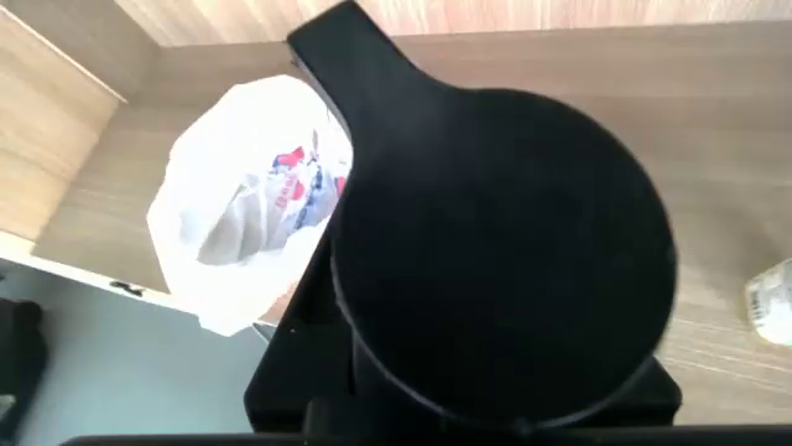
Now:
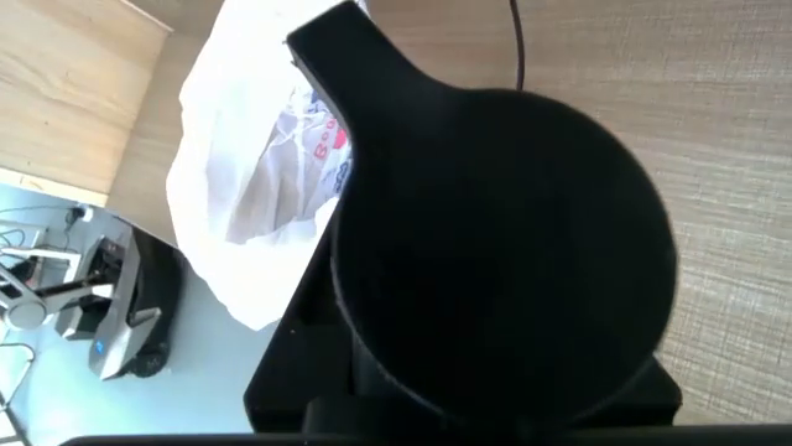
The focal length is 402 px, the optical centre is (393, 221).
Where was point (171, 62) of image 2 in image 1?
[124, 128]
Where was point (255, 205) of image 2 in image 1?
[221, 242]
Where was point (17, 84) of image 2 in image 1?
out of view
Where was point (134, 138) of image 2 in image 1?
[74, 190]
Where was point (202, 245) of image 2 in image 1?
[188, 266]
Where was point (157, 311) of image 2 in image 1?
[11, 398]
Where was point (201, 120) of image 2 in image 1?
[182, 174]
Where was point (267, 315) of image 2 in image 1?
[242, 320]
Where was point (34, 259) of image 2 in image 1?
out of view
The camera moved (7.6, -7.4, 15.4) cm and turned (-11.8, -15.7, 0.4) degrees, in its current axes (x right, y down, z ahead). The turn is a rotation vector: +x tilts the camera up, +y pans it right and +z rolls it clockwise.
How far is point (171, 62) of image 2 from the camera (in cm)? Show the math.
In image 1: (124, 128)
Lens distortion: small
Without the rotation = (124, 128) rotated by (11.8, 15.7, -0.4) degrees = (249, 55)
Disparity in x = 249 - 171 = 78 px
Pixels from centre = 249 - 393 = -144 px
Depth = (focal length * move right - pixels from centre * move ahead) / disparity = (402 * 7.6 - (-144) * 15.4) / 78 = (3055.2 - (-2217.6)) / 78 = 5272.8 / 78 = 67.6 cm
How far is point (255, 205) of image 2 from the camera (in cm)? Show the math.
In image 1: (221, 242)
Lens distortion: small
Without the rotation = (221, 242) rotated by (11.8, 15.7, -0.4) degrees = (339, 160)
Disparity in x = 339 - 255 = 84 px
Pixels from centre = 339 - 393 = -54 px
Depth = (focal length * move right - pixels from centre * move ahead) / disparity = (402 * 7.6 - (-54) * 15.4) / 84 = (3055.2 - (-831.6)) / 84 = 3886.8 / 84 = 46.3 cm
